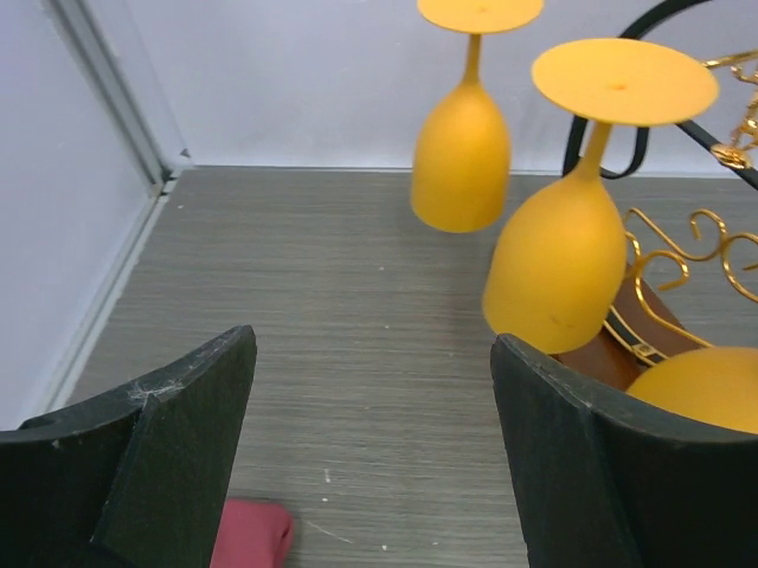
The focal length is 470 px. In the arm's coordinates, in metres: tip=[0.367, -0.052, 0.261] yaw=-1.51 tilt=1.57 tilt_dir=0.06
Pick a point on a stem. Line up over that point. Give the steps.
Stem: pixel (475, 40)
Going straight down, the gripper lands at: (386, 519)
Gap right in the picture ~ 0.063 m
Gap up in the picture ~ 0.223 m
Picture right, in the arm's axes = (cos(yaw), sin(yaw)) = (cos(-1.51), sin(-1.51)) = (0.061, -0.998)
Picture up, in the arm's axes = (-sin(yaw), cos(yaw)) = (0.998, 0.061)
Move = gap right * picture right + gap up * picture up = 0.063 * (0.061, -0.998) + 0.223 * (0.998, 0.061) = (0.226, -0.049) m
Target = tip + move = (0.367, -0.052) + (0.226, -0.049) = (0.593, -0.101) m
Length of the move = sqrt(0.226**2 + (-0.049)**2) = 0.231 m
Already lined up (within 0.02 m)? 0.231 >= 0.02, so no
